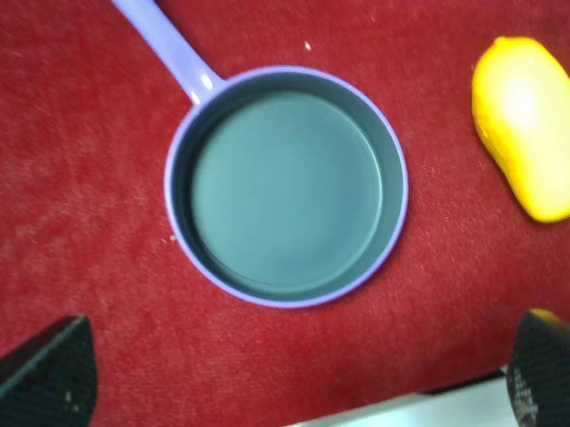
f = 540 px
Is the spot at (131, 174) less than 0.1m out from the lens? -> Nope
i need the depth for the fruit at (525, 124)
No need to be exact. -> 0.33m
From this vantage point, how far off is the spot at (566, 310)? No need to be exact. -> 0.38m
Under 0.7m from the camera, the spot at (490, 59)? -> Yep
